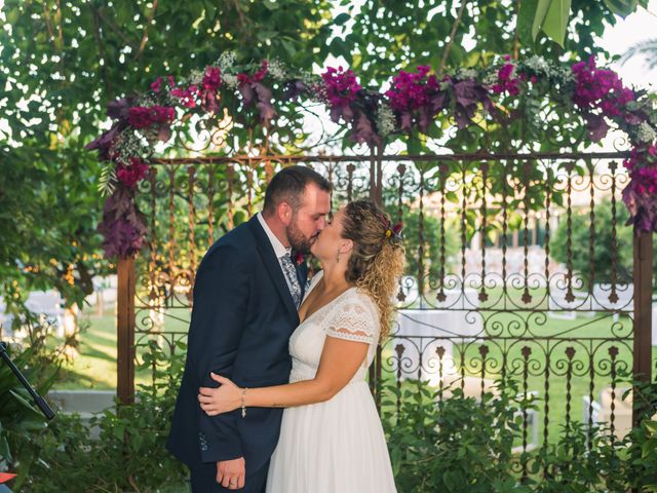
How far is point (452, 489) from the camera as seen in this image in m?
4.23

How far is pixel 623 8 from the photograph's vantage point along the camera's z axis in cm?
127

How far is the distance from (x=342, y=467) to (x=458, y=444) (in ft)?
5.38

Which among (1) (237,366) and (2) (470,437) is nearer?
(1) (237,366)

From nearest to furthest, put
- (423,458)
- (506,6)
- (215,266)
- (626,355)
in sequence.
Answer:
1. (215,266)
2. (423,458)
3. (506,6)
4. (626,355)

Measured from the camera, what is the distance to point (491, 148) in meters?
5.71

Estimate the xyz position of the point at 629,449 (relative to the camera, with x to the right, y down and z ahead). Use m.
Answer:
(1.64, 1.10, 4.37)

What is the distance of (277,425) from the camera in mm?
2988

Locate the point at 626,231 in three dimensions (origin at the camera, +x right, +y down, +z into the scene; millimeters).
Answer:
(6737, -336, 18156)

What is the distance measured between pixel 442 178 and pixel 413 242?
7.25 metres

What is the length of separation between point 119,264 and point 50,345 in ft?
28.5

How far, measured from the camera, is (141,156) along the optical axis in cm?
499

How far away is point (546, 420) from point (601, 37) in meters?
2.92

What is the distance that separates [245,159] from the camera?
5.10 meters

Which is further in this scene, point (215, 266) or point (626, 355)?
point (626, 355)

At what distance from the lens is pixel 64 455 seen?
4.79 metres

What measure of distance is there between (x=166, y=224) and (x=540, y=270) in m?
13.9

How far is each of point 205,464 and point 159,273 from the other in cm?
354

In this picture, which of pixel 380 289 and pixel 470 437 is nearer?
pixel 380 289

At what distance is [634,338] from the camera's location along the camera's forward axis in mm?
4824

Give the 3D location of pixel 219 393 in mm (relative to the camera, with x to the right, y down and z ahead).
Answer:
(-369, 497, 2709)

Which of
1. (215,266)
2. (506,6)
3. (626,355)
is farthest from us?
(626,355)

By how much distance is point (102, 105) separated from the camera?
6.58 meters
